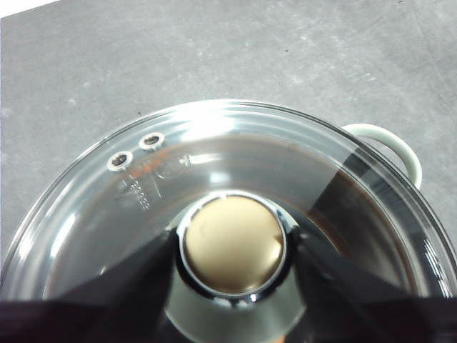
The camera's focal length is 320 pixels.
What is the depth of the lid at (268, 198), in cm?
18.6
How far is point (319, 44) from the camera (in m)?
0.47
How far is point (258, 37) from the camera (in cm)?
48.2
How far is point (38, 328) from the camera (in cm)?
5.3
